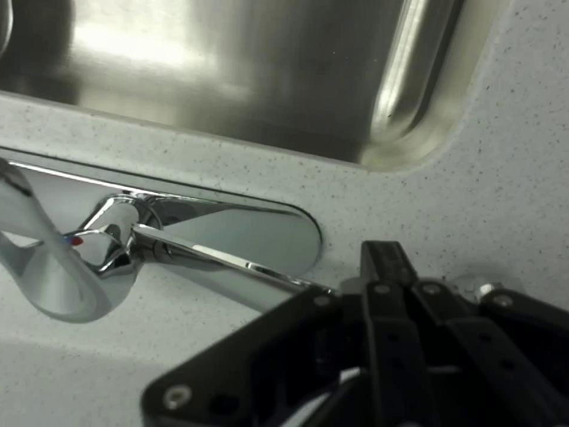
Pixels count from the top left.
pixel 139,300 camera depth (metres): 0.338
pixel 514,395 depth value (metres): 0.076
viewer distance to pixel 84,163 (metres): 0.286
